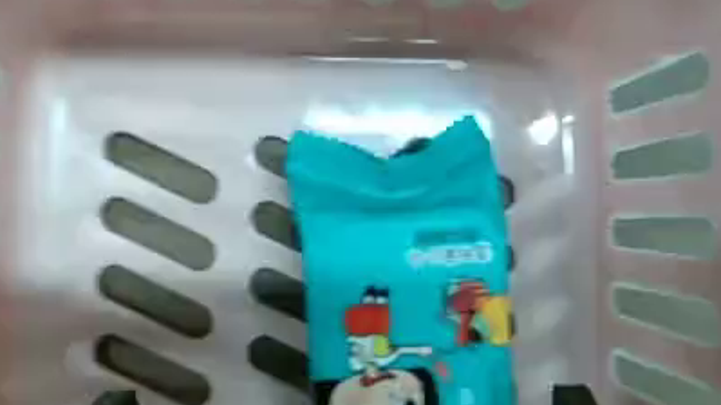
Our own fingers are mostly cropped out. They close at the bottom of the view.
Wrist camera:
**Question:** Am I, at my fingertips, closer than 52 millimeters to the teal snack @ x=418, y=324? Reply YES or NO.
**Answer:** YES

